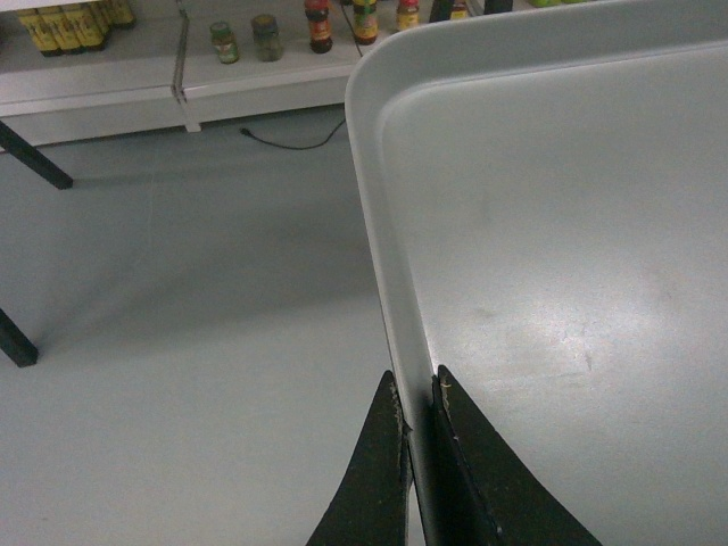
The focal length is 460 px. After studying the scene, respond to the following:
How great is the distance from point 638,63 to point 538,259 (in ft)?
0.300

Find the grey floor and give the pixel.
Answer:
[172, 296]

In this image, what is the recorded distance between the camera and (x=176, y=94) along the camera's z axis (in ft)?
4.222

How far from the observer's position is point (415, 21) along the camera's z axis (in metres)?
1.315

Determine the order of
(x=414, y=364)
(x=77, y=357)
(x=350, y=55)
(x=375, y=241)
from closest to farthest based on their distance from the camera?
(x=414, y=364), (x=375, y=241), (x=77, y=357), (x=350, y=55)

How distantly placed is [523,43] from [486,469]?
130 millimetres

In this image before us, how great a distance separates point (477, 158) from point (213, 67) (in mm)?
1403

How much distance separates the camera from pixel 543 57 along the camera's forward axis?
0.485ft

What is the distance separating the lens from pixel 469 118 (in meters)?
0.143

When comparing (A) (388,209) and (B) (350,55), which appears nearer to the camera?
(A) (388,209)

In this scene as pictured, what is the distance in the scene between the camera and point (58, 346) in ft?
3.340

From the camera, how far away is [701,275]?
0.373ft

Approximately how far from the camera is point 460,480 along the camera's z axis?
7.5 cm

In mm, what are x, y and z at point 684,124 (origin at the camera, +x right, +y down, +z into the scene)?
(98, -50, 143)

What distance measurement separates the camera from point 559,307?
111 mm

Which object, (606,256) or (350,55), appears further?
(350,55)

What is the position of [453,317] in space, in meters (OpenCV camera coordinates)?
(0.020, 0.009, 0.111)

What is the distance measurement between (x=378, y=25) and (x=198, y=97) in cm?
55.7
